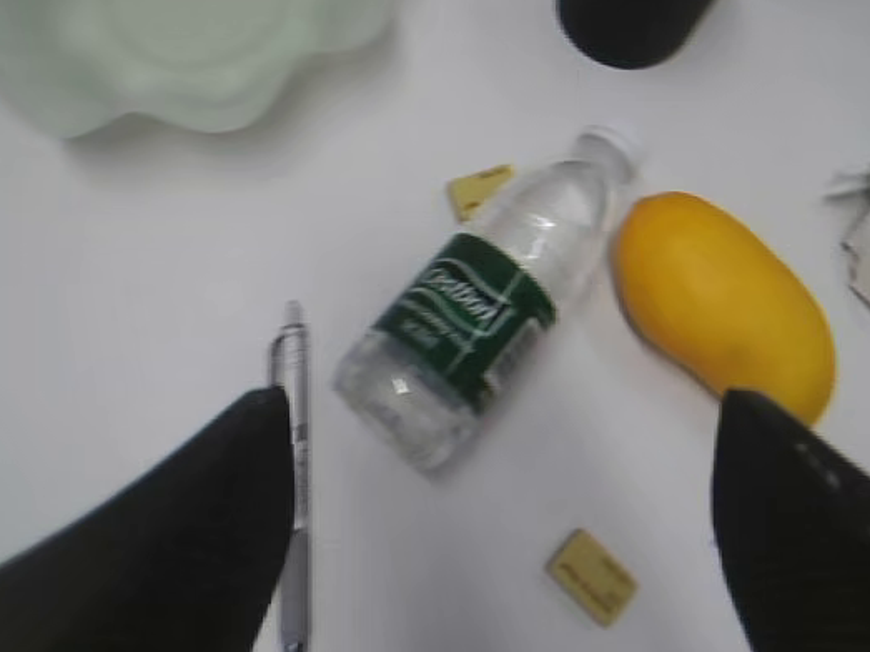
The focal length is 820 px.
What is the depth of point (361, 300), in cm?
37.2
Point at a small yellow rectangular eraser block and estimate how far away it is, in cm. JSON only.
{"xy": [586, 569], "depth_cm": 33.5}
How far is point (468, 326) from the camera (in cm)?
31.6
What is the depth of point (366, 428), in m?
0.35
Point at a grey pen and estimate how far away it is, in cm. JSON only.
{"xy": [290, 373], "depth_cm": 34.8}
